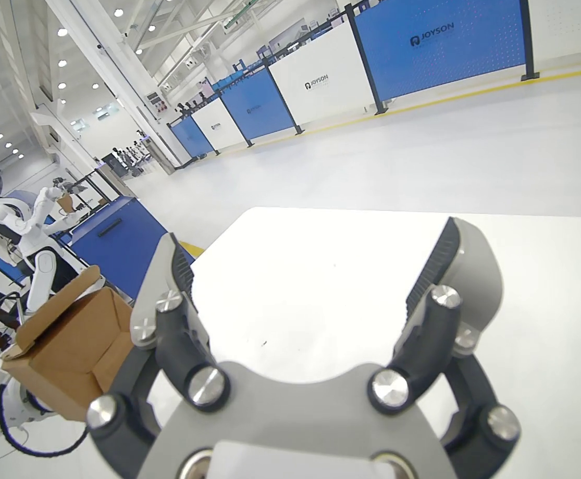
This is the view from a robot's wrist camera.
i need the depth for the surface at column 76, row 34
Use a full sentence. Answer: The camera's distance to the surface at column 76, row 34 comes out to 307 centimetres.
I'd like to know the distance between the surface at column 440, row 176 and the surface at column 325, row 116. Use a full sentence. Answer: As the crow flies, the surface at column 440, row 176 to the surface at column 325, row 116 is 240 centimetres.
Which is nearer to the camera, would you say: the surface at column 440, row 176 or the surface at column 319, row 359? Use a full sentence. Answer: Out of the surface at column 440, row 176 and the surface at column 319, row 359, closest to the camera is the surface at column 319, row 359.
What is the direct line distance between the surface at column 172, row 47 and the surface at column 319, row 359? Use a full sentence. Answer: Measured point to point, the surface at column 172, row 47 and the surface at column 319, row 359 are 676 centimetres apart.
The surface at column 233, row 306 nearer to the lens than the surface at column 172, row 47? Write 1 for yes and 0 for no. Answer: 1
